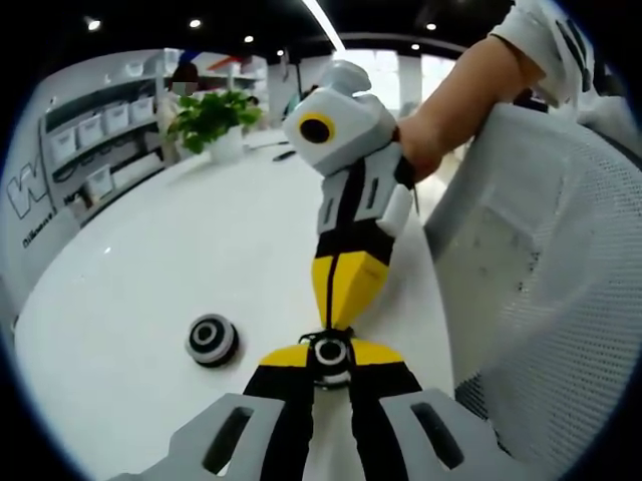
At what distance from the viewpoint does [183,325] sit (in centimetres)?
15.2

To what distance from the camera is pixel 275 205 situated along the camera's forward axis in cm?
32.6

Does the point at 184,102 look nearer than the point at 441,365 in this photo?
No

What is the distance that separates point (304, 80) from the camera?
3.54 meters

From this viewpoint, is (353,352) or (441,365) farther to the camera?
(441,365)

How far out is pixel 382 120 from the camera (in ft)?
0.43

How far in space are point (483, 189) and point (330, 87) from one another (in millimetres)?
193

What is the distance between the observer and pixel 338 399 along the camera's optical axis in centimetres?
10.8

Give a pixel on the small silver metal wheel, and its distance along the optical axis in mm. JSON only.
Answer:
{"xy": [332, 352], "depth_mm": 113}

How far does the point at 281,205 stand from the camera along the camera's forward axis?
0.33m

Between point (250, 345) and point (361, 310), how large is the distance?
3.49 inches

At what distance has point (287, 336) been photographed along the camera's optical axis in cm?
14.8

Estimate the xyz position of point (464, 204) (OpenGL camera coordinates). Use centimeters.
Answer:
(16.6, 4.9, -21.3)

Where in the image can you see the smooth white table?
(120, 291)

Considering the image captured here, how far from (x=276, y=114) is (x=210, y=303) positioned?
465.6 centimetres

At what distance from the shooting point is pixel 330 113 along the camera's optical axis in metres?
0.13

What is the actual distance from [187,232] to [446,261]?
37.4 centimetres

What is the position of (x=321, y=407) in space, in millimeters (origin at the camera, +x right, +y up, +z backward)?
(-3, -99, -104)

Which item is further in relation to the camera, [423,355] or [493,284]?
[493,284]
